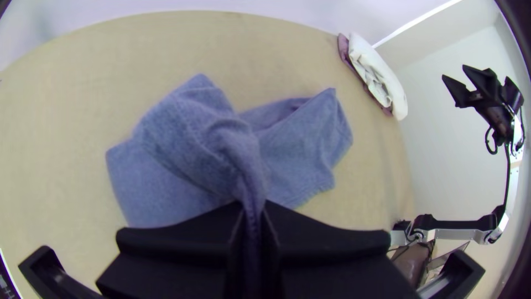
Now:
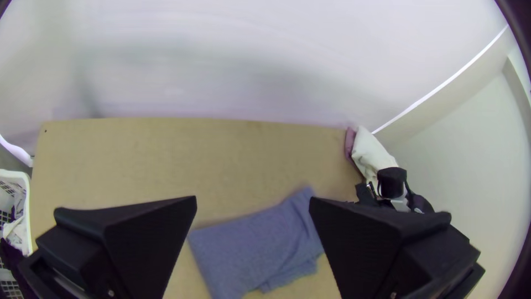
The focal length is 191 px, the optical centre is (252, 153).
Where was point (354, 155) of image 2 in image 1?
[353, 54]
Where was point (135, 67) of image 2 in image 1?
out of view
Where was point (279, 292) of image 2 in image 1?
hidden
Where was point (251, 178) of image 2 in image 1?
[236, 64]
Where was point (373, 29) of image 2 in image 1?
out of view
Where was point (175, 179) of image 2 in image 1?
[136, 73]
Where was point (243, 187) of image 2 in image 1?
[227, 75]
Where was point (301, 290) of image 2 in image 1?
[319, 212]
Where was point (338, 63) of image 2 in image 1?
out of view
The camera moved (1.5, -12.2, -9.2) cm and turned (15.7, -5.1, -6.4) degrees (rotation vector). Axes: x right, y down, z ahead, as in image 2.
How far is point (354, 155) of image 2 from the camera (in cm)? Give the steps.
Same point in image 1: (353, 54)
Lens distortion: too large to triangulate
Depth ≈ 53.5 cm
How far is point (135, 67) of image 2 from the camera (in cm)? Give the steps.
Same point in image 1: out of view, so can't triangulate
Depth ≈ 33.3 cm
